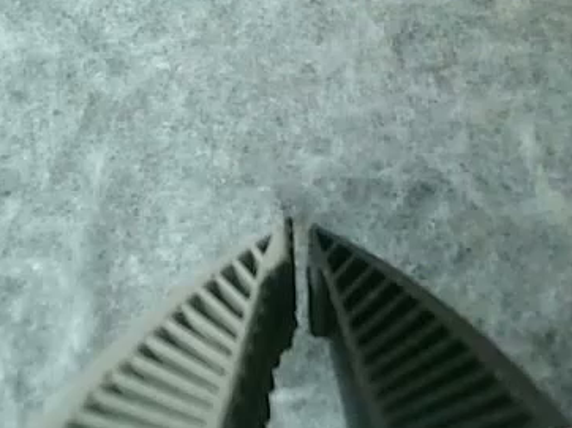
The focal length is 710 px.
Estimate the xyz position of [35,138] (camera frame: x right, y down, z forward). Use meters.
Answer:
(-0.053, -0.017, 0.160)

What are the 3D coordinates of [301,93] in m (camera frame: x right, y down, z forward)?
(0.003, -0.026, 0.151)

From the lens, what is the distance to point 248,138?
0.497ft

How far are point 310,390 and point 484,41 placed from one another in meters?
0.080

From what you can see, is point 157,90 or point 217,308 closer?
point 217,308

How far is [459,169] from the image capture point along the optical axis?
5.61 inches

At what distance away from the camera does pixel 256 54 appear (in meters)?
0.154

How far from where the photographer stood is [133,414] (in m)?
0.092

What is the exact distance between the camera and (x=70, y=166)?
0.158 meters

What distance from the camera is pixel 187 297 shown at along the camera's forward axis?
0.113 metres

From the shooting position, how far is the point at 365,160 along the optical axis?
14.6 cm

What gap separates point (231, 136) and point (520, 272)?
0.216 feet

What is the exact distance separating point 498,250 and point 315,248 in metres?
0.039

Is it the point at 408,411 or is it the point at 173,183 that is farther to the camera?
the point at 173,183

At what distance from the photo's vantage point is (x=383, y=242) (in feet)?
0.470

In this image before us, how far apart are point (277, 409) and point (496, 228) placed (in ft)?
0.183

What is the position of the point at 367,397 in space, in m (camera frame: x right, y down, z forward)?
(0.011, 0.024, 0.093)

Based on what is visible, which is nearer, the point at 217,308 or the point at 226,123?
the point at 217,308

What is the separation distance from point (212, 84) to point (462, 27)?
55mm

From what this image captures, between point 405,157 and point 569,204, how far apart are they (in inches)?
1.35

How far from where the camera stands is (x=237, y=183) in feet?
0.494
